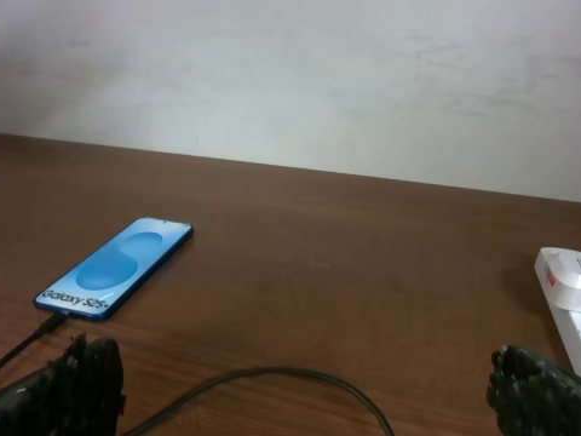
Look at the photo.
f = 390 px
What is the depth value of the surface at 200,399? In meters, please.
0.278 meters
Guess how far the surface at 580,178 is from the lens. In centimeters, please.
53.5 centimeters
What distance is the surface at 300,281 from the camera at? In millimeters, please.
391 millimeters
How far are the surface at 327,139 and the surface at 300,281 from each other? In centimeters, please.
29.5 centimeters
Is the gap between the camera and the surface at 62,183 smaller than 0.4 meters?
No
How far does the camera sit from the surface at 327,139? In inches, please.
24.2 inches
